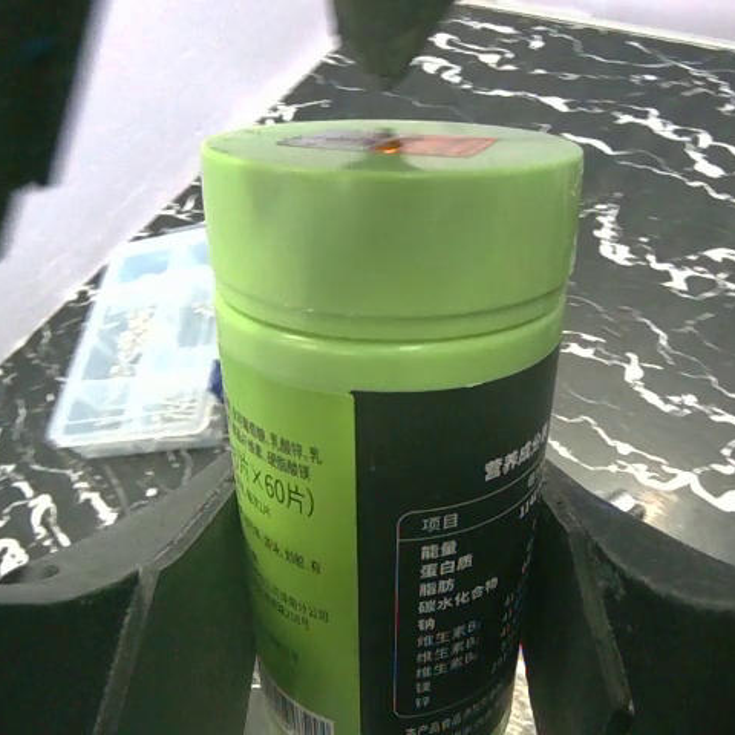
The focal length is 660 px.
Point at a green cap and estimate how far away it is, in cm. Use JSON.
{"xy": [391, 222], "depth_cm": 6.8}
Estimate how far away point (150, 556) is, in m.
0.08
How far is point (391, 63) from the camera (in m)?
0.12
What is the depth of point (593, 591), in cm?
8.1
